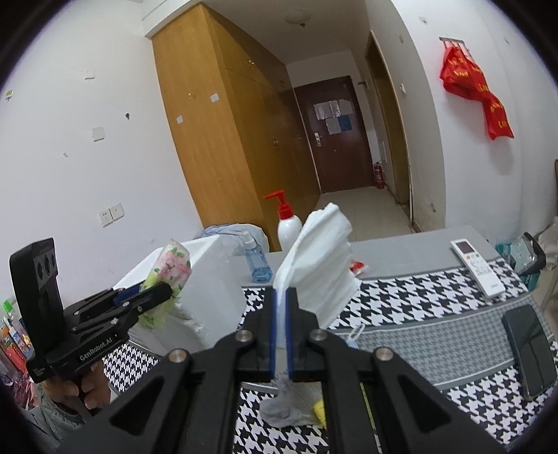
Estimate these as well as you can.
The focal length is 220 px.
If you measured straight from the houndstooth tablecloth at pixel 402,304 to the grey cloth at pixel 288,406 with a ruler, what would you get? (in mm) Approx. 241 mm
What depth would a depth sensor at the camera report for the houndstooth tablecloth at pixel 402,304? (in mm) Approx. 301 mm
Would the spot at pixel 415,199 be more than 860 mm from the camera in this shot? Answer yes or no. Yes
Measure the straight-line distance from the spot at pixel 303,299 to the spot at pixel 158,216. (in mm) Approx. 1495 mm
